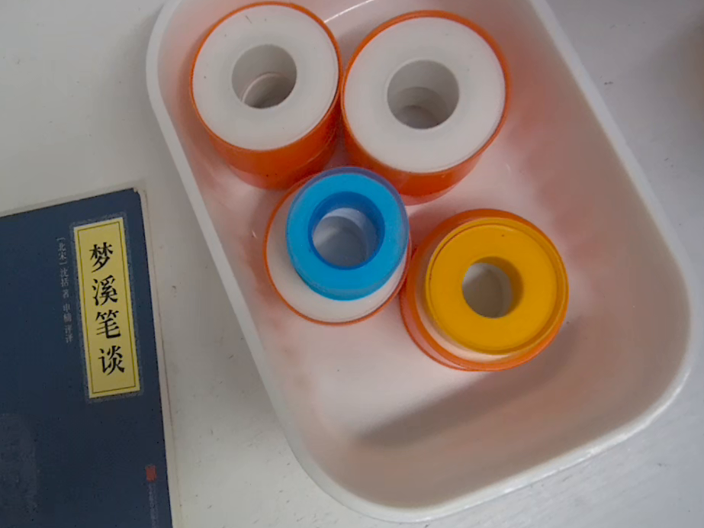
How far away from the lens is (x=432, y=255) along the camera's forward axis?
24.1 cm

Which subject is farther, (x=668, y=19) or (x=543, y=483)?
(x=668, y=19)

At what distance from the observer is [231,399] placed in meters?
0.266

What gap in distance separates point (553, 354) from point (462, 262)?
0.071 m

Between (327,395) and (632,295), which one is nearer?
(632,295)

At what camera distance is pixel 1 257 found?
0.266m

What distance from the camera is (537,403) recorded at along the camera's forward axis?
261mm

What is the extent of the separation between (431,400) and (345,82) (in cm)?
15.0

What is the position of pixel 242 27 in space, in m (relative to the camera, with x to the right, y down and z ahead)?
(-0.054, -0.104, 0.245)

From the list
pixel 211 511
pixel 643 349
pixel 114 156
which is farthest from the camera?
pixel 114 156

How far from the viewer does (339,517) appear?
257 mm

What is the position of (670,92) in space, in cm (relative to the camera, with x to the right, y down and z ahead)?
(15.2, -7.7, 29.5)

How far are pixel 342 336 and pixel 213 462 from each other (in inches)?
3.67

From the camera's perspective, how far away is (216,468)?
0.259 meters

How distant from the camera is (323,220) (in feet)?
0.815

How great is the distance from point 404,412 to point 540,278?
87mm

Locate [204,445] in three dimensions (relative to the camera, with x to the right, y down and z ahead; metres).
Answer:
(-0.080, 0.092, 0.261)

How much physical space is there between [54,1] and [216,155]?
6.27 inches

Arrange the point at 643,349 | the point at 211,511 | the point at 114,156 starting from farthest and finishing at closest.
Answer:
the point at 114,156 → the point at 211,511 → the point at 643,349

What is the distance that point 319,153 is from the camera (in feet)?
0.847

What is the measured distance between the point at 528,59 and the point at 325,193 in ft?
0.335

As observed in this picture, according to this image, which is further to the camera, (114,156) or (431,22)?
(114,156)

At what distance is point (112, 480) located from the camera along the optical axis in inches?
9.65
